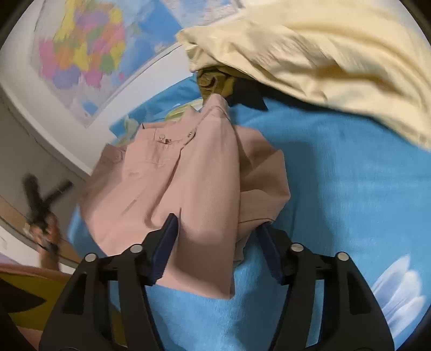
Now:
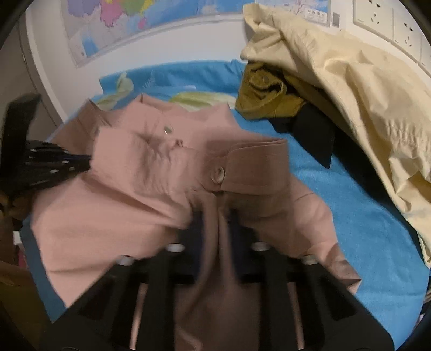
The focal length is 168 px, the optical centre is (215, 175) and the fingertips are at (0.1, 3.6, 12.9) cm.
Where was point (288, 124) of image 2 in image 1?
[233, 98]
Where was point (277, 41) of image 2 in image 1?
[200, 51]
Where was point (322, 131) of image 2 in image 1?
[250, 90]
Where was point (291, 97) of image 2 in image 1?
[229, 79]
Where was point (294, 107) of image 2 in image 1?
[230, 85]
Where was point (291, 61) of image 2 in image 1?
[211, 59]
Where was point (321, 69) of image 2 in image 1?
[221, 56]
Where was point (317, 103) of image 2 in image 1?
[239, 75]
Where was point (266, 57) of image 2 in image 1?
[201, 65]
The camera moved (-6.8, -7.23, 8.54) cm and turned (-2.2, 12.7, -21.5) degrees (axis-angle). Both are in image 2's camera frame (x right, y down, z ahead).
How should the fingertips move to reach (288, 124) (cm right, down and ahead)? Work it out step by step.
In image 1: (233, 98)
Lens distortion: noticeable, but triangulation still works here
Without the rotation = (233, 98) rotated by (2.2, -12.7, 21.5) degrees = (225, 97)
Shift in x = 225 - 288 = -63 px
Pixels from centre = 225 - 215 = 10 px
Depth = (focal length * move right - pixels from centre * move ahead) / shift = (168 * (-6.8) - 10 * 8.54) / (-63) = (-1142.4 - 85.4) / (-63) = -1227.8 / (-63) = 19.5 cm
Right of the camera: about 9.5 cm
Down from the camera: about -6.6 cm
From the fingertips = (right, down, depth) - fingertips = (9.5, -6.6, 19.5) - (0.1, 3.6, 12.9) = (9.4, -10.2, 6.6) cm
Between the fingers? no
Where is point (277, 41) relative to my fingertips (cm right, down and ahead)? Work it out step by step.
In image 1: (200, 51)
Lens distortion: too large to triangulate
Estimated depth: about 14.4 cm
Right of the camera: about 7.5 cm
Down from the camera: about -16.3 cm
From the fingertips = (right, down, depth) - fingertips = (7.5, -16.3, 14.4) - (0.1, 3.6, 12.9) = (7.4, -19.9, 1.5) cm
Between the fingers? no
